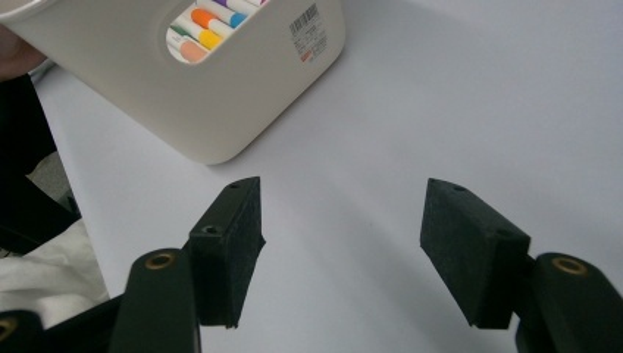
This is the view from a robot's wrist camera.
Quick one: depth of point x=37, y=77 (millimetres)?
441 millimetres
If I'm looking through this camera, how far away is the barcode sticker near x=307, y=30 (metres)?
0.216 metres
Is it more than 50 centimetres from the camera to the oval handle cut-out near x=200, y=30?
No
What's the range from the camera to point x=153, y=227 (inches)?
9.8 inches
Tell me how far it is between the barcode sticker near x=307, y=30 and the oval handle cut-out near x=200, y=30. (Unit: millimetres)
159 millimetres
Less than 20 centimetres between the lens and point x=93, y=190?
No
